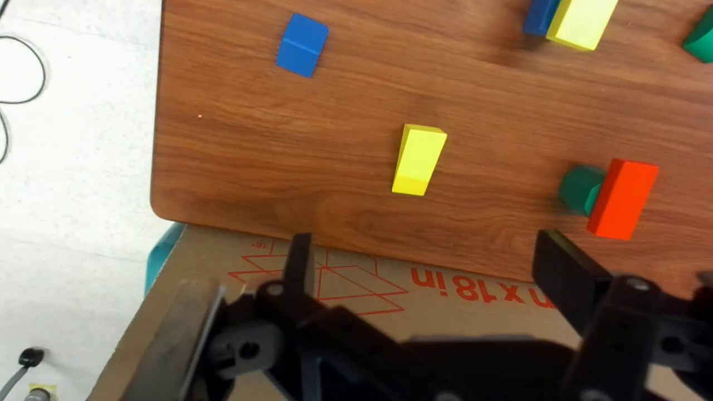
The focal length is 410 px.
Camera-to-spot at (525, 344) range?
Answer: approximately 3.7 inches
please estimate depth for the spot at (90, 301)
Answer: approximately 54.1 inches
Tell me how far it is between the spot at (525, 344) and the spot at (70, 256).
Answer: approximately 61.2 inches
What is the distance between the spot at (60, 145) and the spot at (614, 338), measured point to point?
Answer: approximately 56.1 inches
The spot at (330, 98) vs the spot at (614, 338), which is nearer the lens?
Answer: the spot at (614, 338)
